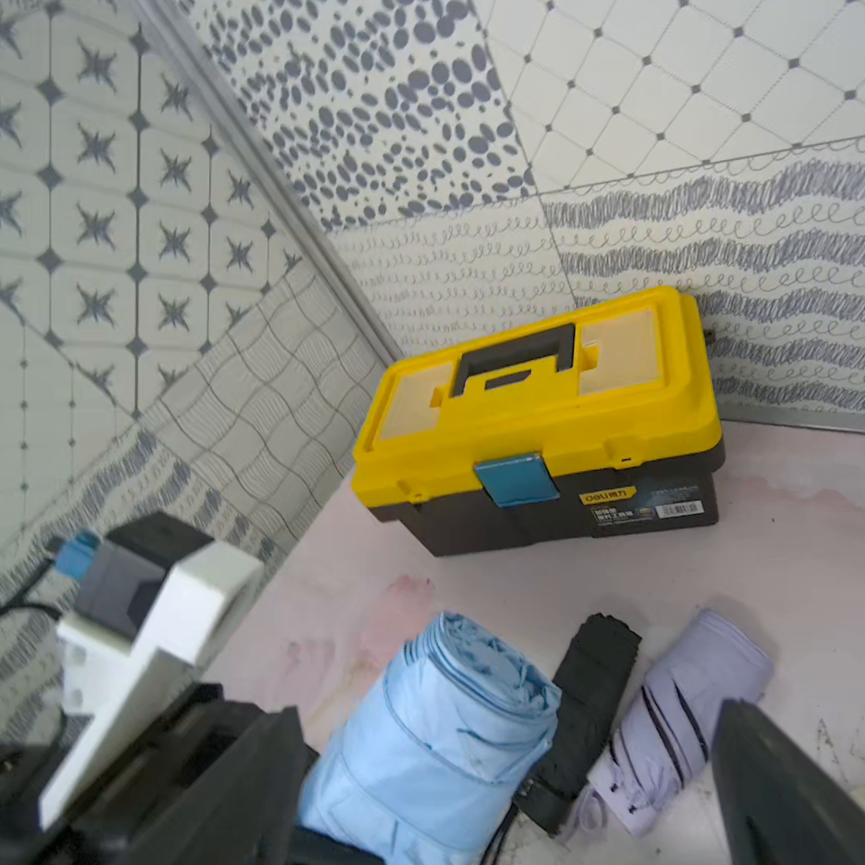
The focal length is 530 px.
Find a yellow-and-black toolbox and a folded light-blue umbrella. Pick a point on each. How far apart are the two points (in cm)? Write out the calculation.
Yellow-and-black toolbox: at (539, 411), depth ≈ 46.4 cm
Folded light-blue umbrella: at (433, 748), depth ≈ 17.4 cm
Gap across the image ≈ 12.8 cm
Depth gap = 46.4 - 17.4 = 29.0 cm
Distance = √(gap across the image² + depth gap²) = √(12.8² + 29.0²) = 31.7 cm
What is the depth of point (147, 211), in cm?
63.4
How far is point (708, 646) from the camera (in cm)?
41.9
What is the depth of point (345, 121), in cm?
61.5
